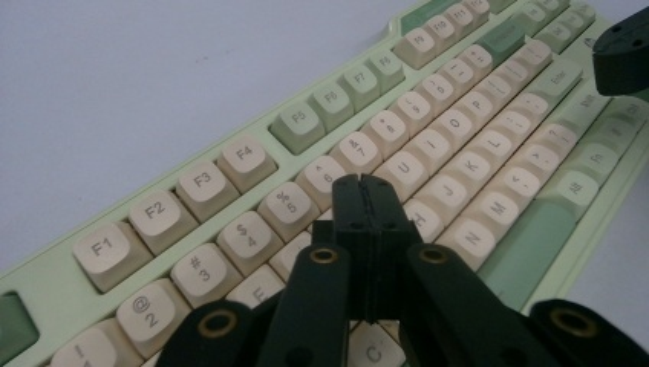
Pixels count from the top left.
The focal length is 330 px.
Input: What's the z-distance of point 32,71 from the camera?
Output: about 20.3 cm
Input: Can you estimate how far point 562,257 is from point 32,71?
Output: about 29.9 cm
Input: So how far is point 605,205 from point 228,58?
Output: about 22.0 cm
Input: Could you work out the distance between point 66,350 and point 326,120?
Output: about 11.9 cm
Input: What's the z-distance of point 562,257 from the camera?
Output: about 13.0 cm
